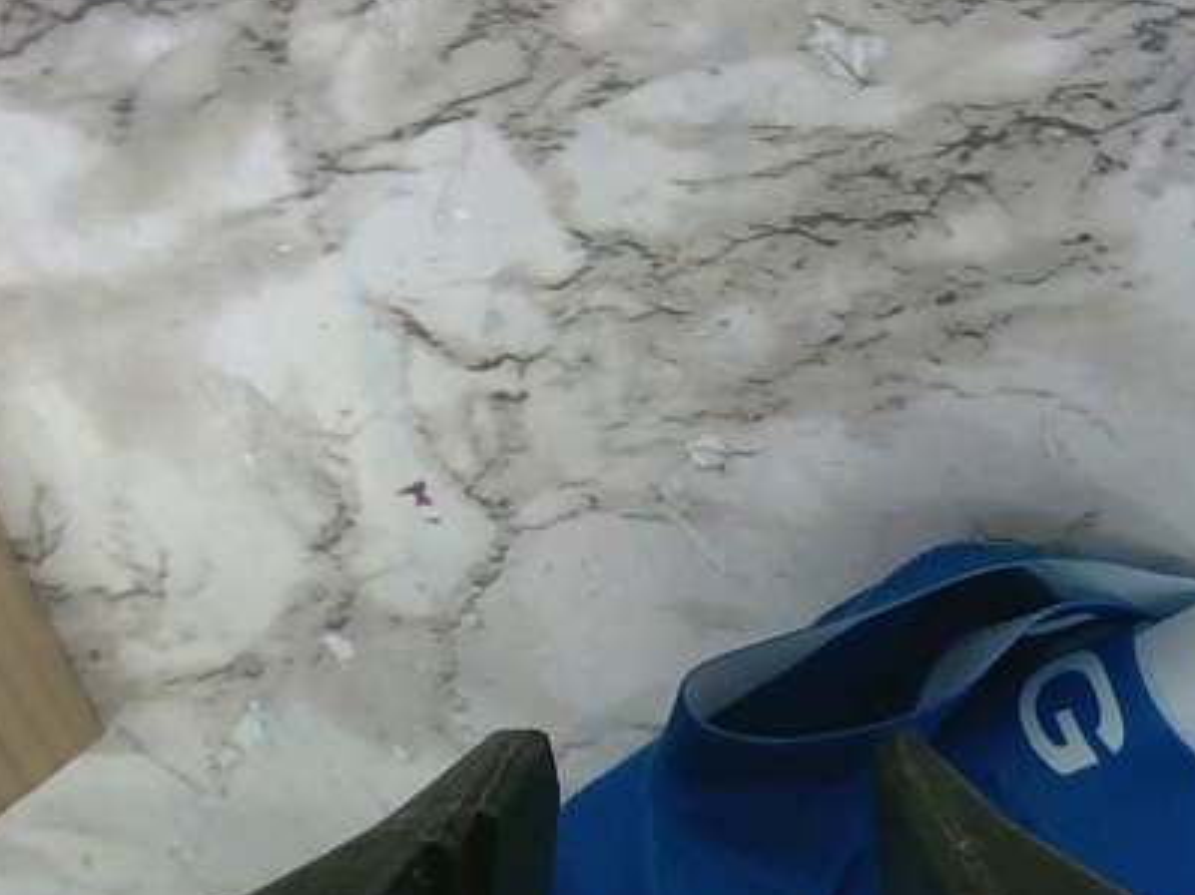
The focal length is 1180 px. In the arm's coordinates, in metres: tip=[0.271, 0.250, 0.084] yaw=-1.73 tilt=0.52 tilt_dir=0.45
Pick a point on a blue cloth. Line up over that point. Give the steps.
Blue cloth: pixel (1130, 707)
Spot straight below the gripper: (805, 622)
Gap right in the picture ~ 0.051 m
Gap up in the picture ~ -0.012 m
Picture right, in the arm's axes = (cos(yaw), sin(yaw)) = (cos(-1.73), sin(-1.73)) = (-0.159, -0.987)
Picture up, in the arm's axes = (-sin(yaw), cos(yaw)) = (0.987, -0.159)
Move = gap right * picture right + gap up * picture up = 0.051 * (-0.159, -0.987) + (-0.012) * (0.987, -0.159) = (-0.020, -0.048) m
Goal = tip + move = (0.271, 0.250) + (-0.020, -0.048) = (0.251, 0.202) m
Distance to move = sqrt((-0.020)**2 + (-0.048)**2) = 0.052 m
Lined up already (within 0.02 m)? 0.052 >= 0.02, so no
